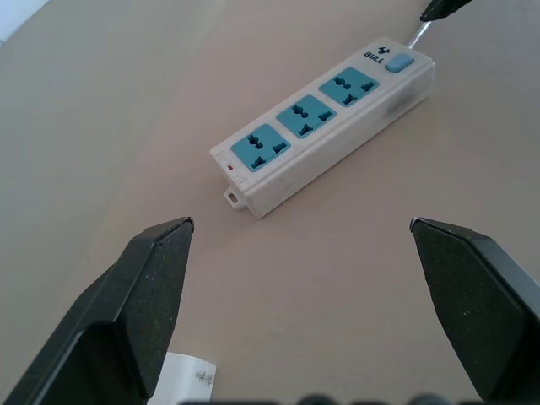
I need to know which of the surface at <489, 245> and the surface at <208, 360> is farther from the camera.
surface at <208, 360>
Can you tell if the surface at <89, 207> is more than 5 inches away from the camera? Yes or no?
yes
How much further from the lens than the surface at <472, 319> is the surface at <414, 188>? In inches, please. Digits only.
6.0
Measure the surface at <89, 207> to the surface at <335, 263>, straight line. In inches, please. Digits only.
8.6
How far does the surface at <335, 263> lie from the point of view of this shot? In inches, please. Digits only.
8.3
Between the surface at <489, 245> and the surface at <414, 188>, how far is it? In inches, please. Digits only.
6.3
